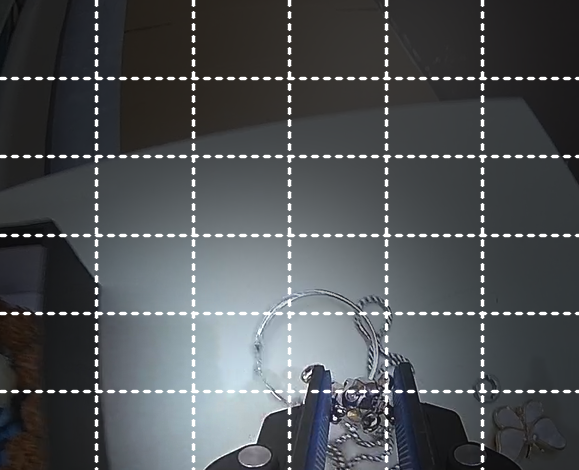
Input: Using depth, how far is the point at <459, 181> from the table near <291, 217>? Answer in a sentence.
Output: The distance of the point at <459, 181> from the table near <291, 217> is about 98 mm.
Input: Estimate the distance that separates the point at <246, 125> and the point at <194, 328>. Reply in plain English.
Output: Straight-line distance, the point at <246, 125> to the point at <194, 328>: 681 mm.
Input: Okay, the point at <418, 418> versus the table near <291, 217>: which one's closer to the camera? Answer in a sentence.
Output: Of the table near <291, 217> and the point at <418, 418>, the one nearer the lens is the point at <418, 418>.
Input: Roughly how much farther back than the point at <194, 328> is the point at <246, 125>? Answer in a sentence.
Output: The depth of the point at <246, 125> minus the depth of the point at <194, 328> comes out to 631 mm.
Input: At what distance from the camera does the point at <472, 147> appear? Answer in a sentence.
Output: The point at <472, 147> is at a depth of 233 mm.
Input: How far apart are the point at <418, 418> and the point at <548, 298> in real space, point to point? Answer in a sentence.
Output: The point at <418, 418> and the point at <548, 298> sit about 151 mm from each other.
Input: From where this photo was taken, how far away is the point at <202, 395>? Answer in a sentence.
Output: In this image, the depth of the point at <202, 395> is roughly 158 mm.
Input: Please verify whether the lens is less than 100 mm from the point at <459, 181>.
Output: No.
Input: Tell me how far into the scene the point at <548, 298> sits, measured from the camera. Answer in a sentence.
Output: The distance from the camera to the point at <548, 298> is 192 mm.
